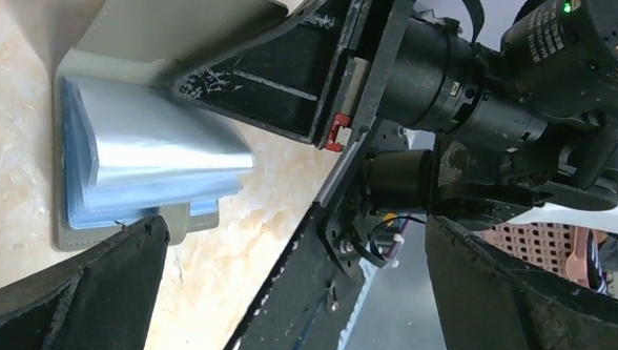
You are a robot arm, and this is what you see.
From the lens, the grey cover at (157, 16) is about 0.20 meters away.
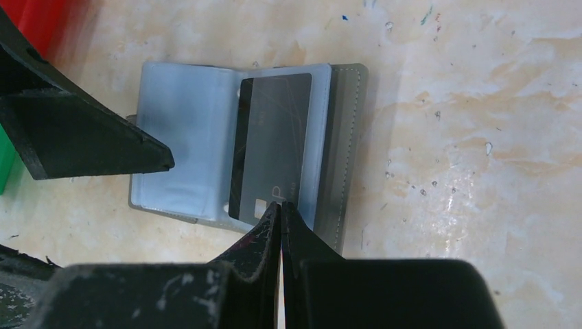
From the lens, pixel (383, 216) is about 0.17 meters away.
